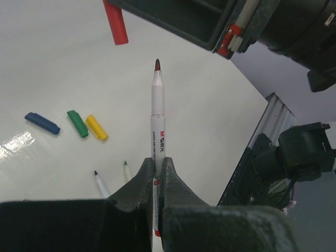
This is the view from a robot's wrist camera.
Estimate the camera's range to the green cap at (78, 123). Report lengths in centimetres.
28.5 cm

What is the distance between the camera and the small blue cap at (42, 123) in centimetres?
26.2 cm

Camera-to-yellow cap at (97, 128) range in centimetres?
29.6 cm

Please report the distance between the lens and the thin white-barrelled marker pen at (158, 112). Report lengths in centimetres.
13.1 cm

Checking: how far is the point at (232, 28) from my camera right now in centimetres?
13.1 cm

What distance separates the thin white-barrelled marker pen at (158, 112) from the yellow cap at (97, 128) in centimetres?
19.3 cm

